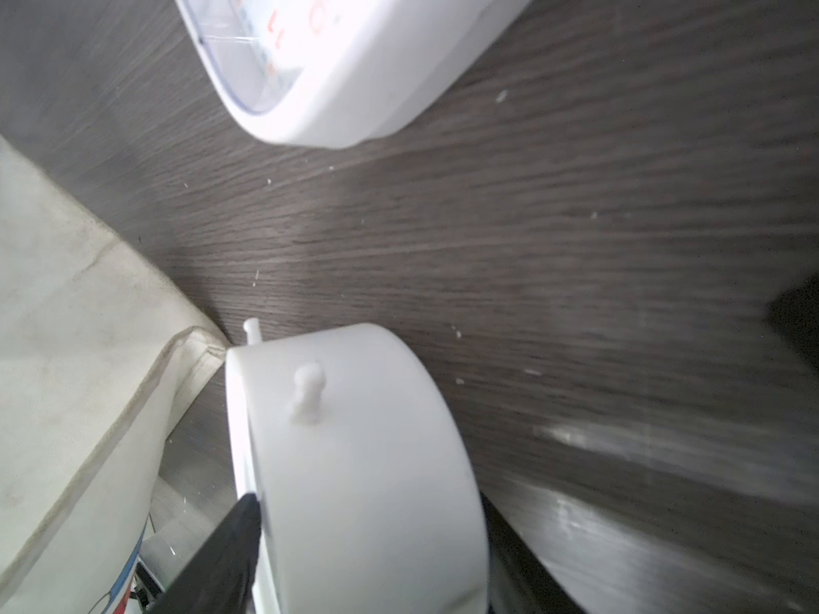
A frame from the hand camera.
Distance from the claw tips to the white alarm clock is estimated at 9.5cm.
